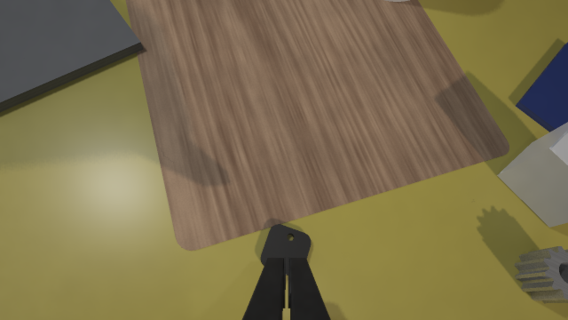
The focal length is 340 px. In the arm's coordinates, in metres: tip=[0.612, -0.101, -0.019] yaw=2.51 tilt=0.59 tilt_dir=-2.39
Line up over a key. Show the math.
Key: at (284, 245)
Going straight down, the gripper lands at: (278, 270)
Error right in the picture ≈ 0.003 m
Error up in the picture ≈ 0.013 m
Picture right, in the arm's axes = (cos(yaw), sin(yaw)) = (cos(2.51), sin(2.51)) = (-0.807, 0.590)
Picture up, in the arm's axes = (-sin(yaw), cos(yaw)) = (-0.590, -0.807)
Move = error right × picture right + error up × picture up = 0.003 × (-0.807, 0.590) + 0.013 × (-0.590, -0.807) = (-0.010, -0.009) m
Target = tip + move = (0.612, -0.101) + (-0.010, -0.009) = (0.602, -0.110) m
Length of the move = √((-0.010)² + (-0.009)²) = 0.013 m
Lined up before moving (within 0.02 m)? 0.013 < 0.02, so yes
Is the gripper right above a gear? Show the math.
Gear: at (545, 274)
Going straight down, the gripper lands at: (278, 270)
Error right in the picture ≈ 0.137 m
Error up in the picture ≈ 0.000 m
Picture right, in the arm's axes = (cos(yaw), sin(yaw)) = (cos(2.51), sin(2.51)) = (-0.807, 0.590)
Picture up, in the arm's axes = (-sin(yaw), cos(yaw)) = (-0.590, -0.807)
Move = error right × picture right + error up × picture up = 0.137 × (-0.807, 0.590) + 0.000 × (-0.590, -0.807) = (-0.111, 0.081) m
Target = tip + move = (0.612, -0.101) + (-0.111, 0.081) = (0.501, -0.020) m
Length of the move = √((-0.111)² + 0.081²) = 0.137 m
Lined up (within 0.02 m)? 0.137 ≥ 0.02, so no
